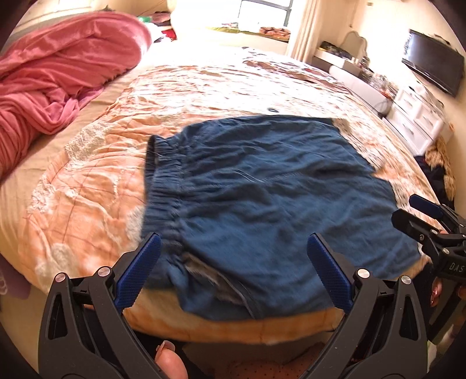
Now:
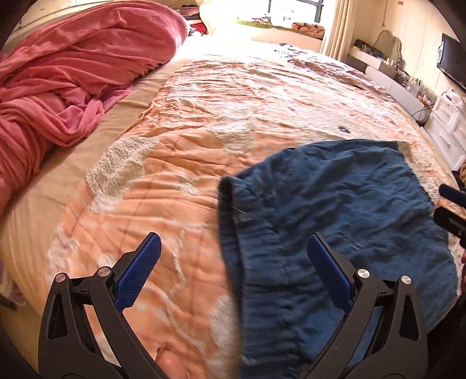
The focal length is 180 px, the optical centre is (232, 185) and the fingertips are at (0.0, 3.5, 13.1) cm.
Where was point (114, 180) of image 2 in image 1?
[84, 150]
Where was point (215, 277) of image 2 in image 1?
[137, 193]
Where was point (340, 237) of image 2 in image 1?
[240, 174]
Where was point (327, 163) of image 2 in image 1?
[236, 127]
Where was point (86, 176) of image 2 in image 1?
[65, 145]
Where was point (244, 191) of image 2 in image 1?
[163, 142]
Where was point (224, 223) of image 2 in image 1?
[148, 163]
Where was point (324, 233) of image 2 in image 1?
[223, 170]
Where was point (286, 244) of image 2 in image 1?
[185, 171]
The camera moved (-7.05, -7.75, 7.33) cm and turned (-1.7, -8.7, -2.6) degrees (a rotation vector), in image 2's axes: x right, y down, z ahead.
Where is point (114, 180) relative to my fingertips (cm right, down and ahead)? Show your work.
Match in image 1: (84, 150)
Lens distortion: too large to triangulate
Depth by eye ≈ 20.2 cm
Right of the camera ≈ -15.9 cm
Down from the camera ≈ -0.7 cm
From the fingertips = (right, down, depth) - fingertips = (-15.9, -0.7, 20.2) - (0.0, 3.5, 13.1) = (-15.9, -4.2, 7.1) cm
Is that point where the fingertips would close? no
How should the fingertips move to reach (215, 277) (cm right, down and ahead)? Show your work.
Match in image 1: (137, 193)
Lens distortion: too large to triangulate
Depth by eye ≈ 13.8 cm
Right of the camera ≈ -1.5 cm
Down from the camera ≈ 7.8 cm
From the fingertips = (right, down, depth) - fingertips = (-1.5, 7.8, 13.8) - (0.0, 3.5, 13.1) = (-1.5, 4.3, 0.7) cm
Is that point where the fingertips would close? no
